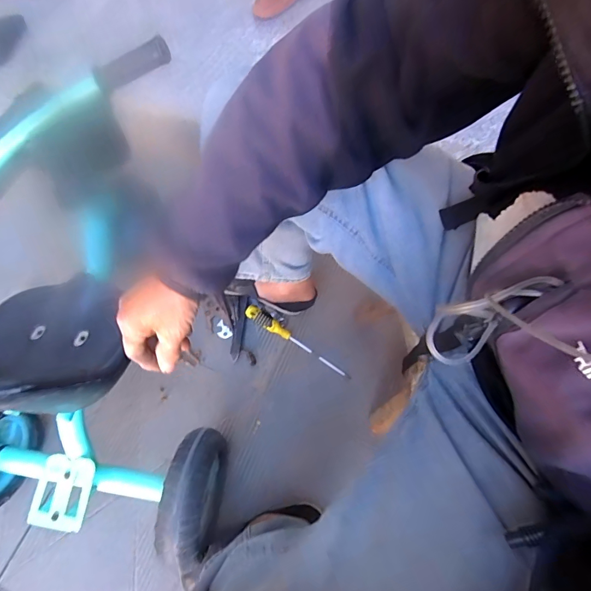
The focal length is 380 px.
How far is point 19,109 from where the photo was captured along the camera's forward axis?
0.878m

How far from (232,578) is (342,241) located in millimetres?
343

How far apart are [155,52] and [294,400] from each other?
0.610 m

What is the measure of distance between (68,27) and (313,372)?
1.252 metres

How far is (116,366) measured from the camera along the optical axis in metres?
0.441

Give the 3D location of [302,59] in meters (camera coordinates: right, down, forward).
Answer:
(0.005, -0.190, 0.301)

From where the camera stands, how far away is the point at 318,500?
667mm

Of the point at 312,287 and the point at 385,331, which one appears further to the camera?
the point at 385,331

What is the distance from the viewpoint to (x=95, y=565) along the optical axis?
0.642 metres

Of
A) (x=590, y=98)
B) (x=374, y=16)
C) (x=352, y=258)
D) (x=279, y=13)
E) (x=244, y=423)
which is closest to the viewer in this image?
(x=590, y=98)

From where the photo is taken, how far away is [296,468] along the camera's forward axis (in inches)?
27.50

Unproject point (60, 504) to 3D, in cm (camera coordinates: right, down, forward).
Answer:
(-35.2, 31.3, 54.0)

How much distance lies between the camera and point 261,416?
0.739 metres

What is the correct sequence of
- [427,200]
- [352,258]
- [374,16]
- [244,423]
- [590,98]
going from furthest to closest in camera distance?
[244,423] > [352,258] > [427,200] > [374,16] > [590,98]

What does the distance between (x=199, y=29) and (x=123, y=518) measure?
119.0 cm

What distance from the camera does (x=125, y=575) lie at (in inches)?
25.04

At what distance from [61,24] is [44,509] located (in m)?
1.307

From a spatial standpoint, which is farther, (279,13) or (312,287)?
(279,13)

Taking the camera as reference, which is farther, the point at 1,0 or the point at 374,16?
the point at 1,0

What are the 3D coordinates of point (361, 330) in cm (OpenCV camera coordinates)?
(13.6, 7.3, 81.9)

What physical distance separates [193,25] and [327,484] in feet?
3.889

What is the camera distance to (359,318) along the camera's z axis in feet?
2.474

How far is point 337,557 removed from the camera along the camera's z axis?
0.288 metres
